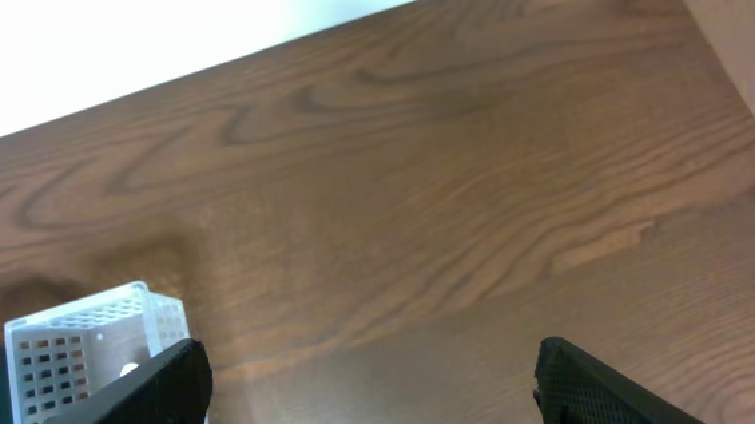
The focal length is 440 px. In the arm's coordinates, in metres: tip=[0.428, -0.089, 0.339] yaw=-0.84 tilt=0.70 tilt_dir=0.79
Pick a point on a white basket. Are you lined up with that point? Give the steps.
White basket: at (72, 343)
Where the gripper would land if lowered straight down: (381, 342)
Offset right in the picture ≈ -0.301 m
Offset up in the picture ≈ -0.004 m
Picture right, in the arm's axes = (cos(yaw), sin(yaw)) = (cos(-0.84), sin(-0.84)) = (0.667, -0.745)
Picture up, in the arm's axes = (-sin(yaw), cos(yaw)) = (0.745, 0.667)
Move = offset right × picture right + offset up × picture up = -0.301 × (0.667, -0.745) + (-0.004) × (0.745, 0.667) = (-0.204, 0.222) m
Goal = tip + move = (0.428, -0.089) + (-0.204, 0.222) = (0.224, 0.133) m
Distance to move = √((-0.204)² + 0.222²) = 0.301 m
Lined up (within 0.02 m)? 0.301 ≥ 0.02, so no
